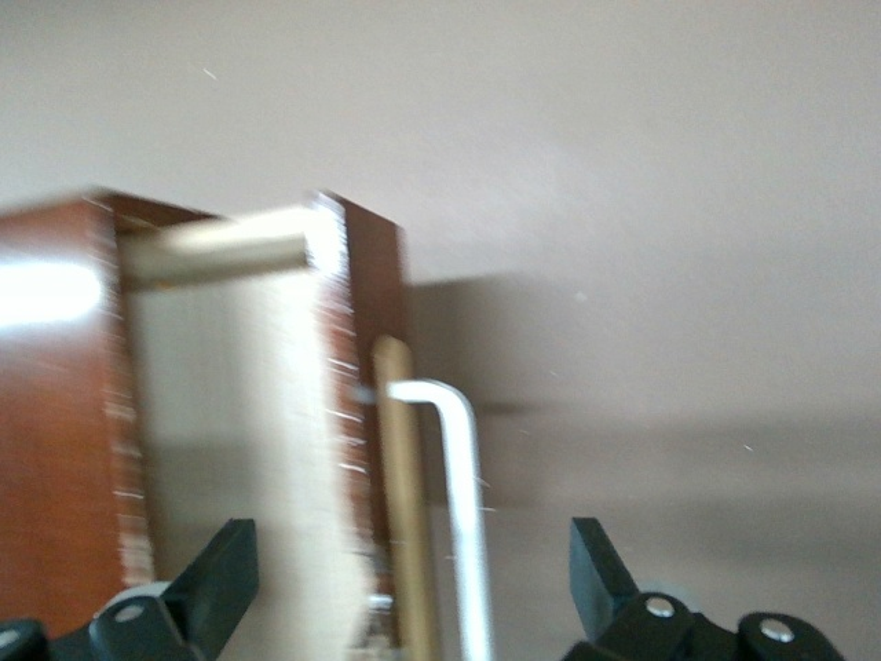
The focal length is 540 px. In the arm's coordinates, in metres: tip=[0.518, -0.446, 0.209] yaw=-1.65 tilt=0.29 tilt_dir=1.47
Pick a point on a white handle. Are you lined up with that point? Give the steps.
White handle: at (461, 523)
Spot straight below the gripper: (470, 462)
Offset right in the picture ≈ -0.004 m
Offset up in the picture ≈ -0.028 m
Picture right, in the arm's axes = (cos(yaw), sin(yaw)) = (cos(-1.65), sin(-1.65)) = (-0.079, -0.997)
Picture up, in the arm's axes = (-sin(yaw), cos(yaw)) = (0.997, -0.079)
Move = offset right * picture right + offset up * picture up = -0.004 * (-0.079, -0.997) + (-0.028) * (0.997, -0.079) = (-0.028, 0.006) m
New position = tip + move = (0.518, -0.446) + (-0.028, 0.006) = (0.490, -0.440) m
Length of the move = sqrt((-0.028)^2 + 0.006^2) = 0.029 m
Lined up (within 0.02 m)? 0.029 >= 0.02, so no
